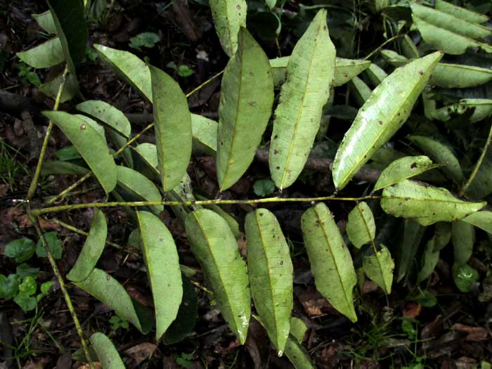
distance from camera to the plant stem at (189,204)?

0.398 m.

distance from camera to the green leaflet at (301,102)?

0.395 m.

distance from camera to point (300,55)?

0.391 m.

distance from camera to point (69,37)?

0.431 m.

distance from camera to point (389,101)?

0.404 m.

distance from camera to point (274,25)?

0.547 m.

